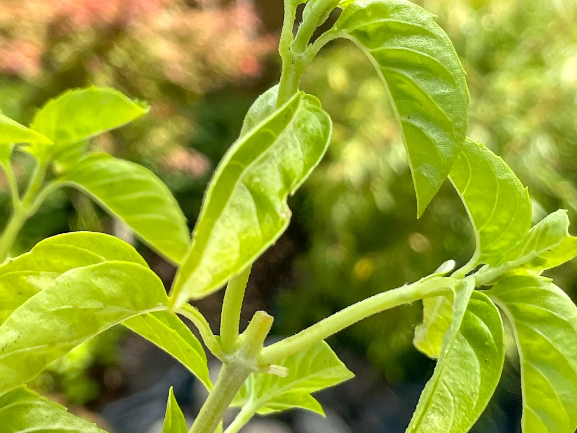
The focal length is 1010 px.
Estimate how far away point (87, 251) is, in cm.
18.0
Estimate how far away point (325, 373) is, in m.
0.216
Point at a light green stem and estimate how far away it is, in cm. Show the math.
Location: (351, 317)
Opposite edges: (258, 358), (443, 277)
Apparent span = √((443 − 258)² + (358 − 277)²) = 202 px
True span ≈ 3.6 cm
Depth = focal length × true span ÷ apparent span = 1010 × 3.6 ÷ 202 = 18.0 cm
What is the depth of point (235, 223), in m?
0.144
